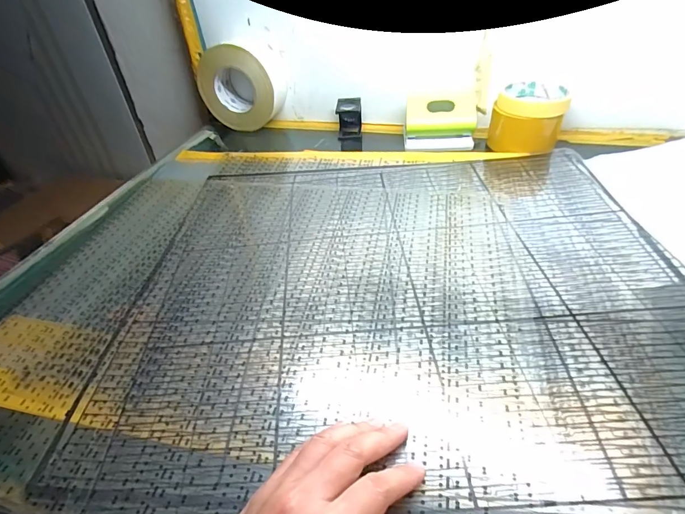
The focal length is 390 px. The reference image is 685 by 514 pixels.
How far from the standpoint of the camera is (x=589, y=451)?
0.25 meters

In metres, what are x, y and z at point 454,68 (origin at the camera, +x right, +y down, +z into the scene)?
(0.169, -0.287, 0.608)

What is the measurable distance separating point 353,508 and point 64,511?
0.19 m

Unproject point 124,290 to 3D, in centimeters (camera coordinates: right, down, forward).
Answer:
(-22.9, 3.6, 39.6)

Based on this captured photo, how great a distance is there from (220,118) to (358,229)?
16.35 inches

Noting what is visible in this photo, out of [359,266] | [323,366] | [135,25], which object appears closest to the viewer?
[323,366]

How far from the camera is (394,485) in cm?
21.8

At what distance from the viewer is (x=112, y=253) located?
1.474ft

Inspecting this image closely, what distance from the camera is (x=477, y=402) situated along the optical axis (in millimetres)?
280

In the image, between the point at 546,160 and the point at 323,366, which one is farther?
the point at 546,160

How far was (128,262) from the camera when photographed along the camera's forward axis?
434 millimetres

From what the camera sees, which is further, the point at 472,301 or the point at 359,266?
the point at 359,266

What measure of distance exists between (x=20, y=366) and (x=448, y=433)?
361 millimetres

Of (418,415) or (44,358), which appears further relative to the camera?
(44,358)

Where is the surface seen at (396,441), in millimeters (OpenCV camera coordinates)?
(34, 118, 252)

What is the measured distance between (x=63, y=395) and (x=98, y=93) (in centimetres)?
100.3

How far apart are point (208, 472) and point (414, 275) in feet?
0.79

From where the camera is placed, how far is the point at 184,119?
0.99 metres

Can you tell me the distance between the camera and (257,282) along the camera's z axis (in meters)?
0.39

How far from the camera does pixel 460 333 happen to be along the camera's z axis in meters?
0.33

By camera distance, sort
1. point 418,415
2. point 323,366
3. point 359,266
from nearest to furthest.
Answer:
point 418,415 → point 323,366 → point 359,266

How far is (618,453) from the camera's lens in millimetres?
253

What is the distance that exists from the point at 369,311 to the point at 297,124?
497mm
